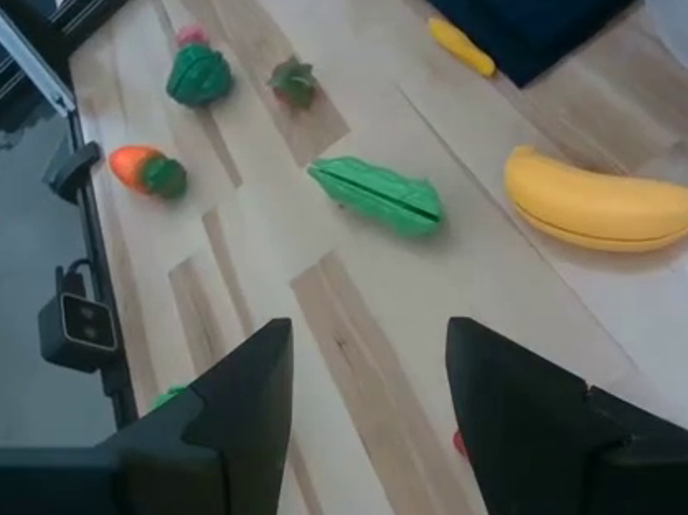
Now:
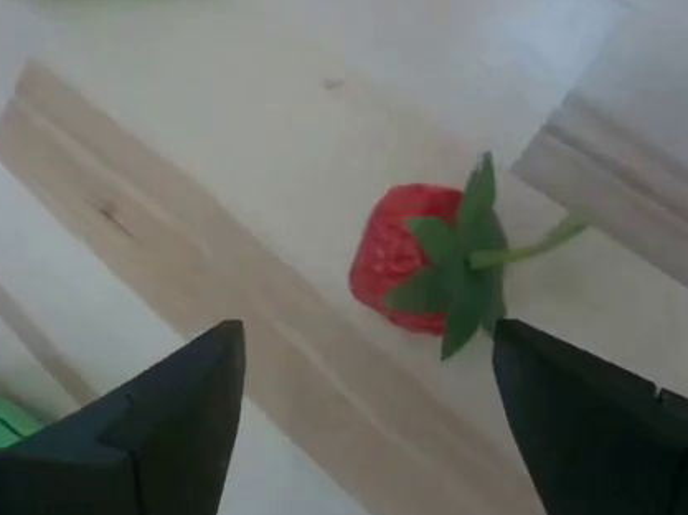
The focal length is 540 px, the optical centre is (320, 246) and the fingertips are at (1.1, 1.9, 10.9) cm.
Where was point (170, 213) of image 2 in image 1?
[374, 360]
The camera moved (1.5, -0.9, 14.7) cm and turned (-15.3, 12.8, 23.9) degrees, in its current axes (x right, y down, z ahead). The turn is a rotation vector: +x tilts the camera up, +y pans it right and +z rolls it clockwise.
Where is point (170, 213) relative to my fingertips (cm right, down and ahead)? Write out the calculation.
In image 1: (374, 360)
Lens distortion: small
Without the rotation = (374, 360) rotated by (15.3, -12.8, -23.9) degrees = (267, 211)
Disparity in x = 267 - 170 = 97 px
Pixels from centre = 267 - 320 = -53 px
Depth = (focal length * move right - pixels from centre * move ahead) / disparity = (540 * 1.5 - (-53) * 14.7) / 97 = (810 - (-779.1)) / 97 = 1589.1 / 97 = 16.4 cm
Right of the camera = (x - centre x) * depth / focal length = (170 - 320) * 16.4 / 540 = -4.6 cm
Down from the camera = (y - centre y) * depth / focal length = (213 - 246) * 16.4 / 540 = -1.0 cm
Offset = (right, down, depth) - fingertips = (-4.6, -1.0, 16.4) - (1.1, 1.9, 10.9) = (-5.7, -2.9, 5.5) cm
Is that point where the fingertips would close? no
